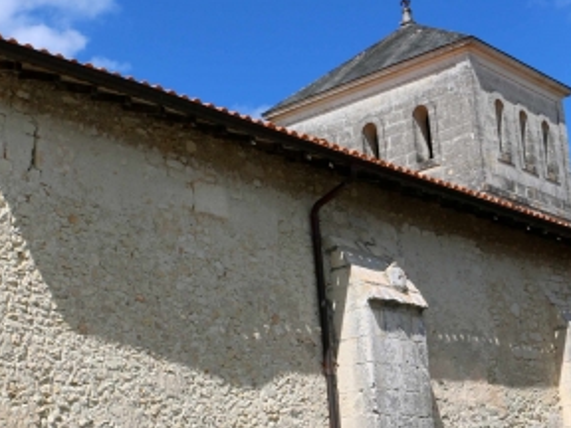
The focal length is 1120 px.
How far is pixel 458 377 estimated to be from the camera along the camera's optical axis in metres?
12.8

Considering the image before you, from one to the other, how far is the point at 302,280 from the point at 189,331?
1818mm

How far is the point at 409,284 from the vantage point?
11.9 metres

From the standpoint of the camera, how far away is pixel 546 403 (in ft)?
46.6

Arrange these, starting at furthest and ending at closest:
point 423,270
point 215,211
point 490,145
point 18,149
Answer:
point 490,145, point 423,270, point 215,211, point 18,149

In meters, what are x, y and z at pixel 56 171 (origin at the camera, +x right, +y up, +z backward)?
(-1.89, 0.36, -9.17)

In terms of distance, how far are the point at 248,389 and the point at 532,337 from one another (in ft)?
17.2

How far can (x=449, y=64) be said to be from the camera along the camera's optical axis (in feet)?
68.6

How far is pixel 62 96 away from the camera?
30.7 ft

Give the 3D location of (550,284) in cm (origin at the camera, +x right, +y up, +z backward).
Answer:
(340, -92, -1500)

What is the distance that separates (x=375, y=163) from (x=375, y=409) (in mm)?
2558

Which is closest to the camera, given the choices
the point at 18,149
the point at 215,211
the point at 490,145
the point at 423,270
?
the point at 18,149

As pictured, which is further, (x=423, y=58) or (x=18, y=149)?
(x=423, y=58)

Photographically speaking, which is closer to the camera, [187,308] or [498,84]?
[187,308]

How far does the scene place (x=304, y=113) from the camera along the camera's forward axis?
875 inches

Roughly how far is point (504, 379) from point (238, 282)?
444 centimetres

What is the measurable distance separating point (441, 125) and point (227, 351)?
11.4 m

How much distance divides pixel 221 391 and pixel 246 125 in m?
2.46

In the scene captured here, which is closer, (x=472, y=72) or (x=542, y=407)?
(x=542, y=407)

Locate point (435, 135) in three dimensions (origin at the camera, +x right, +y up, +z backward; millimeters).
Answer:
(2678, 1409, -20814)

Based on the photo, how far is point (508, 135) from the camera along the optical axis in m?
21.3

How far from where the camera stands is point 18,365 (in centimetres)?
836

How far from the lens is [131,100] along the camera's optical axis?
966cm
